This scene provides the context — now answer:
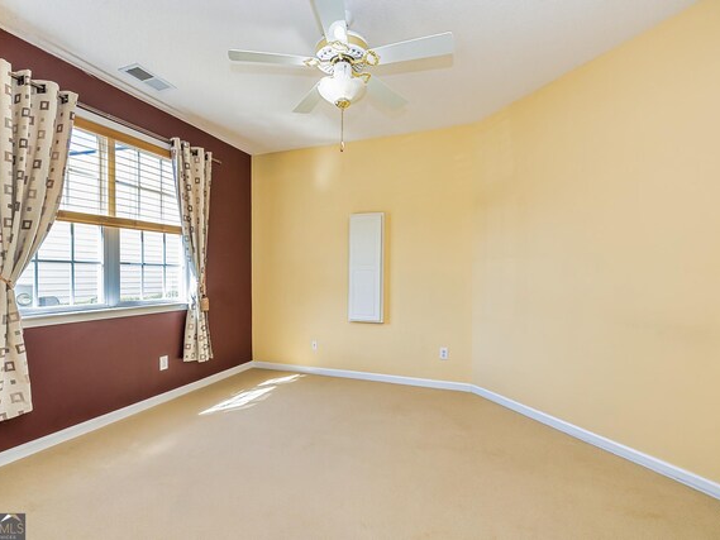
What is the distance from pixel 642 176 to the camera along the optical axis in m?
2.25

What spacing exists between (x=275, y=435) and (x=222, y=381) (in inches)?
60.8

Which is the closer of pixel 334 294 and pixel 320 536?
pixel 320 536

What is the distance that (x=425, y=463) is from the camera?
224 centimetres

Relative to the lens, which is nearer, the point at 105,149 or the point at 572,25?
the point at 572,25

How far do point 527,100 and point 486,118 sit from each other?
17.8 inches

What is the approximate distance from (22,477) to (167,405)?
1.15 meters

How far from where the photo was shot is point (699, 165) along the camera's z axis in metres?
2.01

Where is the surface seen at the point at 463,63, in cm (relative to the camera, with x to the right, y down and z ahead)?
(72, -143, 251)

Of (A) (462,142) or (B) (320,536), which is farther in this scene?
(A) (462,142)

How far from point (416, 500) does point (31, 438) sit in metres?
2.42

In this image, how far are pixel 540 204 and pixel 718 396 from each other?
63.0 inches

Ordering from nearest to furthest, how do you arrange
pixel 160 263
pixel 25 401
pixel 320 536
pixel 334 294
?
pixel 320 536, pixel 25 401, pixel 160 263, pixel 334 294

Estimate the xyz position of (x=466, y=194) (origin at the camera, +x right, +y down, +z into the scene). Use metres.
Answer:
(1.05, -0.75, 3.60)

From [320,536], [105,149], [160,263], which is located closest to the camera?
[320,536]

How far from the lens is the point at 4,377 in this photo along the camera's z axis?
2000 mm

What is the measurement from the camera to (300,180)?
4247 millimetres

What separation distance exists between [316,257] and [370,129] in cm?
152

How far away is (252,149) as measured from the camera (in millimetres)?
4297

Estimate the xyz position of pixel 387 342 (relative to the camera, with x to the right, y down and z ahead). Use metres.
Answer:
(0.29, 0.78, 3.90)

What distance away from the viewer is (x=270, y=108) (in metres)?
3.17

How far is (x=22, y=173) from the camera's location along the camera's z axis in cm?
207

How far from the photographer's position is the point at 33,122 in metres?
2.16
